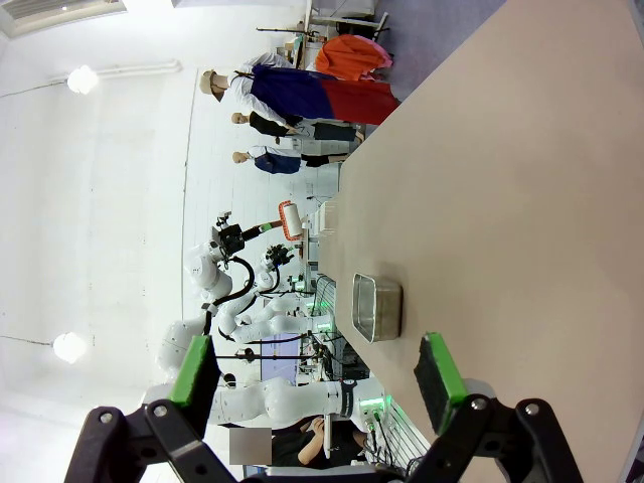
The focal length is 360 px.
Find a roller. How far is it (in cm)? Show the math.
Position in the image: (292, 223)
Edges: (286, 201), (295, 240)
Size in the image = √((295 - 286)² + (240 - 201)²) = 40 px
Physical size ≈ 12.8 cm
Depth = focal length · physical size / size in the image = 360 · 12.8 / 40 = 115.2 cm
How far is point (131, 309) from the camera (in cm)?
410.4
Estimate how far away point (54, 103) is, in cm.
386.6
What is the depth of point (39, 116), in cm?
378.2
